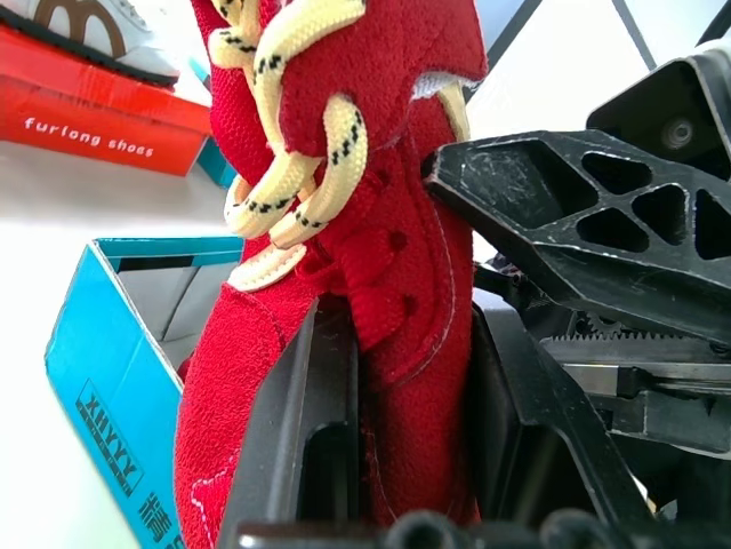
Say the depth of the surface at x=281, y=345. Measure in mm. 88 mm
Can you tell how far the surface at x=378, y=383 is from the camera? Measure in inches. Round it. 3 in
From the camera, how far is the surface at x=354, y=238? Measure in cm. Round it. 8 cm
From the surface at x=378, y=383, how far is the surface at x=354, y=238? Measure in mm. 25 mm
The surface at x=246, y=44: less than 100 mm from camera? yep
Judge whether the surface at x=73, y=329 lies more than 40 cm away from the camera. nope
